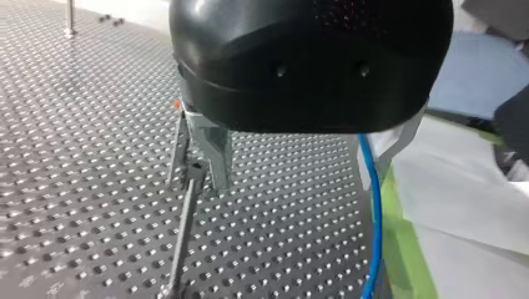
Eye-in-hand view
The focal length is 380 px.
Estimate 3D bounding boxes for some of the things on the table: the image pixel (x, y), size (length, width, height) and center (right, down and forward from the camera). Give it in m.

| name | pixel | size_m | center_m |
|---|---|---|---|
| metal rod | [190, 201] | [0.009, 0.005, 0.104] | [-0.059, 0.070, 0.269] |

